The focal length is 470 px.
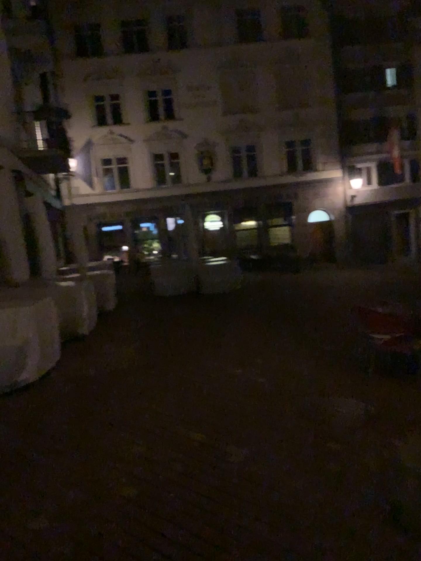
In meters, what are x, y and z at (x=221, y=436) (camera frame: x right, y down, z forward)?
(0.10, 1.31, 3.80)

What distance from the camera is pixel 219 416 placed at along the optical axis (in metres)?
4.21

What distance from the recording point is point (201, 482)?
3.10 m

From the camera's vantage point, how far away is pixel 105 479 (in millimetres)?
3154

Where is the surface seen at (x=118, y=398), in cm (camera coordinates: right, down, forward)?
(-91, 125, 470)

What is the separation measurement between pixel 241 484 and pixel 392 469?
991mm

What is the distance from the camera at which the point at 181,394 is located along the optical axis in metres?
4.79

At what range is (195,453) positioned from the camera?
3.51 m

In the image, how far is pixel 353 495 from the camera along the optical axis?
113 inches

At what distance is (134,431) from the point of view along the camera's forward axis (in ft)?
12.9

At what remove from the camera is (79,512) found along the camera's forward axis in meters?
2.78

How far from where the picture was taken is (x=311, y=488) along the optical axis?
297cm

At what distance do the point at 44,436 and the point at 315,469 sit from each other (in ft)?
7.22

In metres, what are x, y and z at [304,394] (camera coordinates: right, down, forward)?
(0.95, 1.20, 4.69)
